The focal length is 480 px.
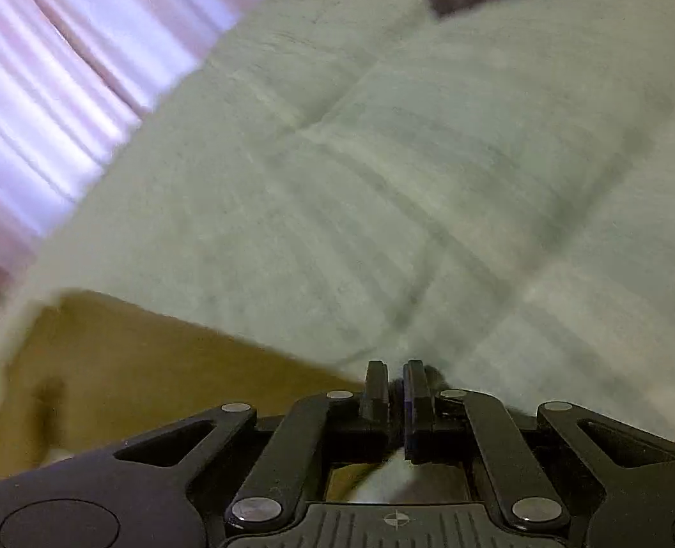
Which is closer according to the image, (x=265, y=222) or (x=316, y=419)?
(x=316, y=419)

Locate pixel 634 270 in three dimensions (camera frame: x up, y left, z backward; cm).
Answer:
(0.0, -8.7, -12.2)

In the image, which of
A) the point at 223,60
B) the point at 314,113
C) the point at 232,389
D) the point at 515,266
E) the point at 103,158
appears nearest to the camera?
the point at 515,266

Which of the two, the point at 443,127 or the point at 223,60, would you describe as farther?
the point at 223,60

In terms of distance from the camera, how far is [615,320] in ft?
0.388

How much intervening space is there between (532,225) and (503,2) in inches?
8.20

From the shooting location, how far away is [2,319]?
1162mm

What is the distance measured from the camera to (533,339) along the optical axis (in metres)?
0.135

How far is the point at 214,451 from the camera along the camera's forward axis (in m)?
0.075

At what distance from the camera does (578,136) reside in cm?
16.8

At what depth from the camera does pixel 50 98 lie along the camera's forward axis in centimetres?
158.8

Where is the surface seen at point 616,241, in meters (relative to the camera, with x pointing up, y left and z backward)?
(0.010, -0.087, -0.132)

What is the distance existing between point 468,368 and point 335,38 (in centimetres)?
48.2

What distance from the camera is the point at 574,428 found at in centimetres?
7.6

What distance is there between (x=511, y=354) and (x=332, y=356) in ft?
0.249

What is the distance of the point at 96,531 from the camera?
52 mm

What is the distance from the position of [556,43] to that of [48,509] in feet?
0.888

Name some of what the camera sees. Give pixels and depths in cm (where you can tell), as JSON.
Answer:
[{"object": "brown cloth", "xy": [142, 372]}, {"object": "bed", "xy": [461, 174], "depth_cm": 20.2}]
